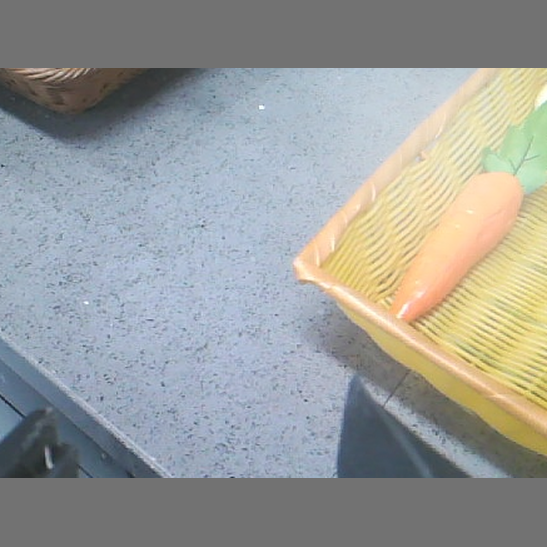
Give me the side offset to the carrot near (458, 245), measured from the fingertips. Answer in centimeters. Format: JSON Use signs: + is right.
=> {"right_cm": 15.6}
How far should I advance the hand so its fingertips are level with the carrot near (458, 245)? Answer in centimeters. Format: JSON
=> {"result_cm": 26.0}
